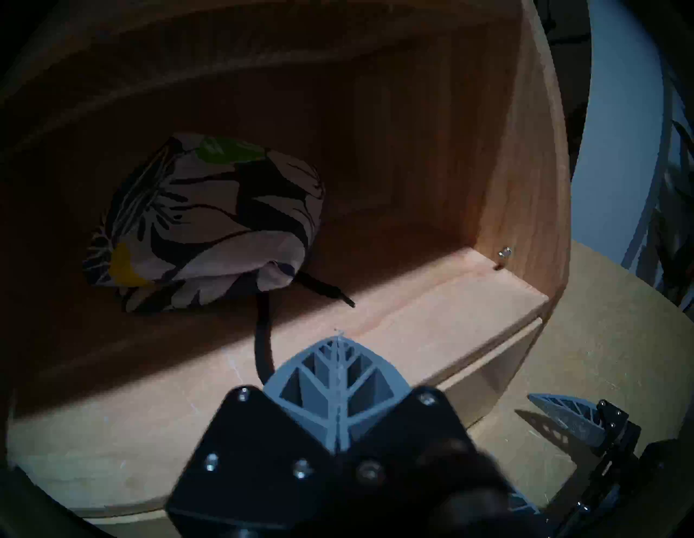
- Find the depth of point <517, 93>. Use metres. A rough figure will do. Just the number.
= 0.12
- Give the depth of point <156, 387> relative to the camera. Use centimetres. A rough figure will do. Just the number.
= 12
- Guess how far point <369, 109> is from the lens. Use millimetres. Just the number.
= 257
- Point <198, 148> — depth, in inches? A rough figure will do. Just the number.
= 8
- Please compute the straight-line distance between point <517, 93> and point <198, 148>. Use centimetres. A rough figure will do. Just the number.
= 23
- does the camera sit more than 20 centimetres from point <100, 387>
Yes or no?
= No.
